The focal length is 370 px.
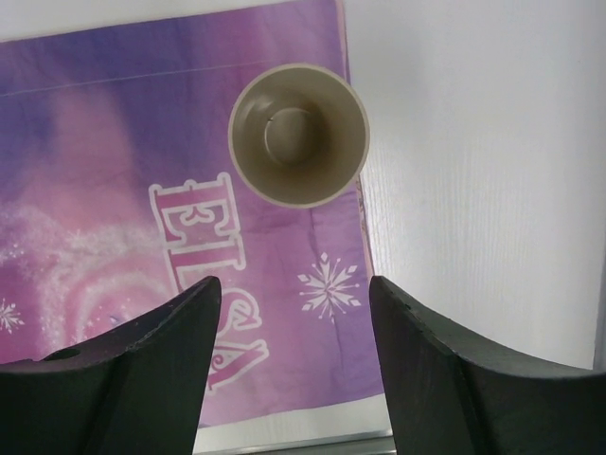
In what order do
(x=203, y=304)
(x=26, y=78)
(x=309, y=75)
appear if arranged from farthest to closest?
(x=26, y=78) > (x=309, y=75) > (x=203, y=304)

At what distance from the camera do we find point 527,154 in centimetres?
36.9

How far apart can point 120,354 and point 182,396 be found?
3.3 centimetres

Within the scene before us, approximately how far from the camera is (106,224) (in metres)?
0.352

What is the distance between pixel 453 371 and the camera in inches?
2.70

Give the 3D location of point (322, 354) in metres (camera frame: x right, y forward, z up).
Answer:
(0.021, 0.405, -0.136)

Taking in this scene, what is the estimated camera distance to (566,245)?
0.396 meters

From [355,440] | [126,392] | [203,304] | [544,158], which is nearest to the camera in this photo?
[126,392]

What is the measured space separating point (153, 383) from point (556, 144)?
425 millimetres

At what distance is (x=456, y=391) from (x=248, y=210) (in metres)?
0.307

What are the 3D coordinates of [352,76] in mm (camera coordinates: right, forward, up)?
(46, 341, 142)

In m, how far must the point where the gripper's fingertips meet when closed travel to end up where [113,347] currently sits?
0.080

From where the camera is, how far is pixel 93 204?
13.67 inches

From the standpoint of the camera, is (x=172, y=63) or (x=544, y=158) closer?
(x=172, y=63)

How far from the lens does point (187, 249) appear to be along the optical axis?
362 mm

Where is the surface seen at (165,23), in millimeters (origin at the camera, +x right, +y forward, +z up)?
(-120, 320, 181)

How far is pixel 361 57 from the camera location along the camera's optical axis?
338mm

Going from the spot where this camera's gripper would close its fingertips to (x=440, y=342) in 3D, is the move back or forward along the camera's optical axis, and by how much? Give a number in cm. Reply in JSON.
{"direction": "back", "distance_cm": 6.6}

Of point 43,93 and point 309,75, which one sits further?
point 43,93

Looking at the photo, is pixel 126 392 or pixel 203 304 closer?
pixel 126 392

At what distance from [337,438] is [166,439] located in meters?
0.410

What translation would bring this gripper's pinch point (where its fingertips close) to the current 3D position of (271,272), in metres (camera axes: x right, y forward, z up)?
(-0.028, 0.226, -0.022)

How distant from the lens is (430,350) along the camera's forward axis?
0.277 ft

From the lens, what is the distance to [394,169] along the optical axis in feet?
1.195

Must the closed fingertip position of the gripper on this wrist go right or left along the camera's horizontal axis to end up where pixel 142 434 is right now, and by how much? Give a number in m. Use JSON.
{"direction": "left", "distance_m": 0.029}

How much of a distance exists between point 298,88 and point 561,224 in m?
0.316

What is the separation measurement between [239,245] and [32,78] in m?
0.234
